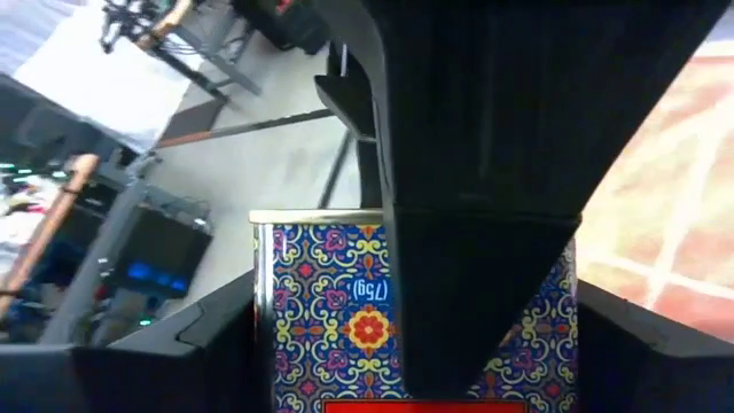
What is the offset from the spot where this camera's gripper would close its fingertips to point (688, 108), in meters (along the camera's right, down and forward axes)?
(0.231, -0.096, 0.168)

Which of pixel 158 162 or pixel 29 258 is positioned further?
pixel 158 162

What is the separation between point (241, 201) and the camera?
9.207 feet

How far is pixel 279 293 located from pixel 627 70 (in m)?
0.062

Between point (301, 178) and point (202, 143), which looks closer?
point (301, 178)

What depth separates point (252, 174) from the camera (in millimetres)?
2869

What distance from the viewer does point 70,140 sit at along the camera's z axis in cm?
330.7

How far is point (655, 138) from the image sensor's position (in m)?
0.284

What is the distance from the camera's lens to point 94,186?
2.857m

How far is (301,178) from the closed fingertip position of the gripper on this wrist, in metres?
2.380

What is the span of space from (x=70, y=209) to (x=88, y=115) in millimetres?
1398

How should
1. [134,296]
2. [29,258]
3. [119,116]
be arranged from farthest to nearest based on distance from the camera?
[119,116]
[134,296]
[29,258]

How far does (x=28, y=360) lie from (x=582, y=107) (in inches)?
2.54

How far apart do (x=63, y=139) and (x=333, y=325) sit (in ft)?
13.934

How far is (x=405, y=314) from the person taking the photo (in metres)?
0.057

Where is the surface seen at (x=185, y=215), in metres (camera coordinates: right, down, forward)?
(-1.525, 0.041, 3.054)

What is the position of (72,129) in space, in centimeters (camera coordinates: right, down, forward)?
(-271.8, -74.1, 335.9)

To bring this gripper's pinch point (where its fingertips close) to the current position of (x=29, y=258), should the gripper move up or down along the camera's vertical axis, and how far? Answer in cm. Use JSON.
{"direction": "down", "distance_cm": 29.0}

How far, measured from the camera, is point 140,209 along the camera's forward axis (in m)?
2.641

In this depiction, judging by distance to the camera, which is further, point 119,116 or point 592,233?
point 119,116

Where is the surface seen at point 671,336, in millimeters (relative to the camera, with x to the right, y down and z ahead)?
(50, 21, 61)

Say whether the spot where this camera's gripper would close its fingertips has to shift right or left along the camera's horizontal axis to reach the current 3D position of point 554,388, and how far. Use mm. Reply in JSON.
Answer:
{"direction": "right", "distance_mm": 23}

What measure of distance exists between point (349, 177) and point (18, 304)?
2.356 meters

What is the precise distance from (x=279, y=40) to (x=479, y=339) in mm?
3674

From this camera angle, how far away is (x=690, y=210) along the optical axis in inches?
9.98

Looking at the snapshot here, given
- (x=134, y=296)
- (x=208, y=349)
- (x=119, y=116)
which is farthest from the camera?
(x=119, y=116)

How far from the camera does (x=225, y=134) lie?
355.8 centimetres
